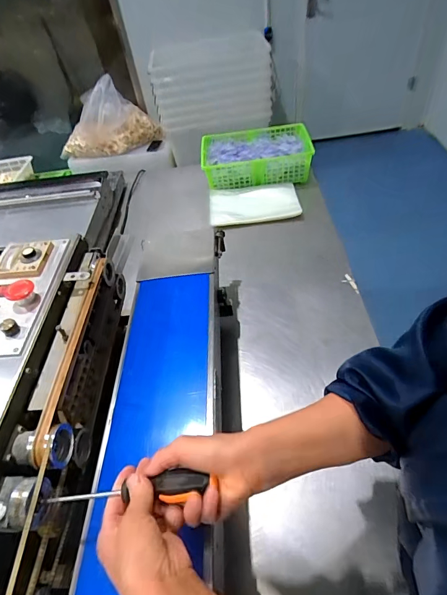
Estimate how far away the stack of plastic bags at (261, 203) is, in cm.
107.2
